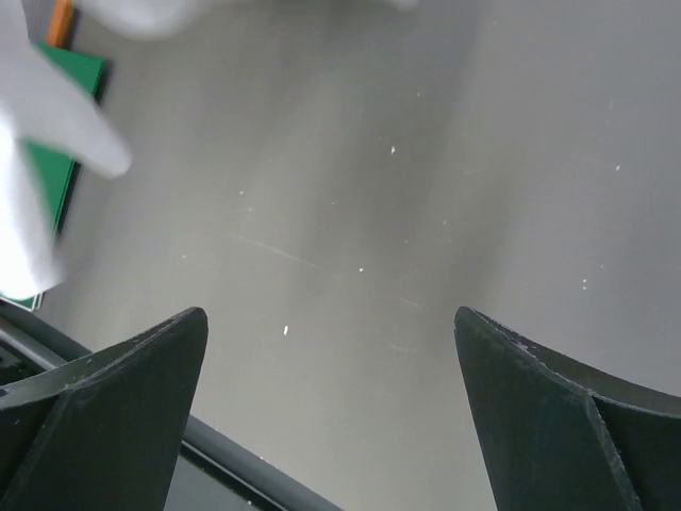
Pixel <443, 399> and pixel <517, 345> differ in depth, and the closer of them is pixel <517, 345>.
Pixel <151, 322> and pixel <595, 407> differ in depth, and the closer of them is pixel <595, 407>.
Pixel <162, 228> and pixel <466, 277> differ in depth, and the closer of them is pixel <466, 277>.
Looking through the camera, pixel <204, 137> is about 0.438 m away.
